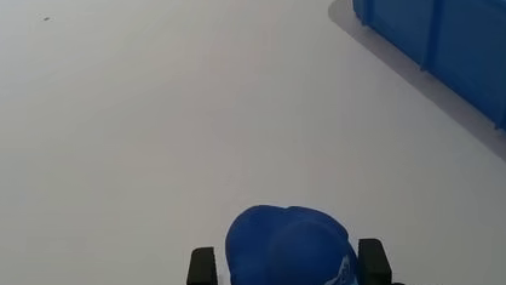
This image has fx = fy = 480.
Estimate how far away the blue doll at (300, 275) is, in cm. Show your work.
Physical size ≈ 4.4 cm
Edges: (230, 275), (356, 275)
Apparent size = 356 - 230 = 126 px
Distance from the camera = focal length · physical size / apparent size = 480 · 4.4 / 126 = 16.8 cm
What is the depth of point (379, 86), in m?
0.24
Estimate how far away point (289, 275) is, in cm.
15.6
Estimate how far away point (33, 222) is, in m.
0.22
